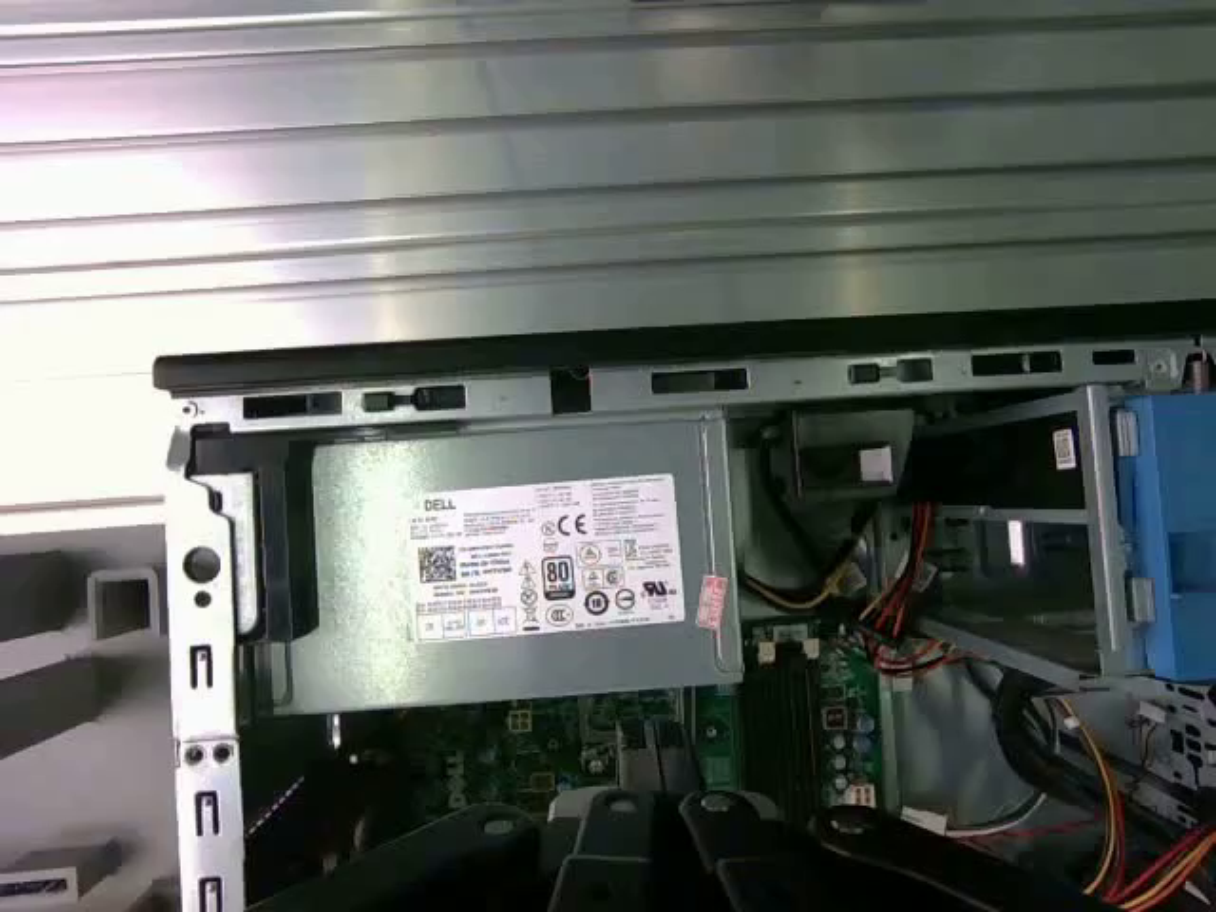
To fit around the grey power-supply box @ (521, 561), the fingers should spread 7.7 cm.
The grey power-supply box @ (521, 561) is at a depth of 21.5 cm.
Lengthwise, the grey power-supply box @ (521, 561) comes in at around 11.8 cm.
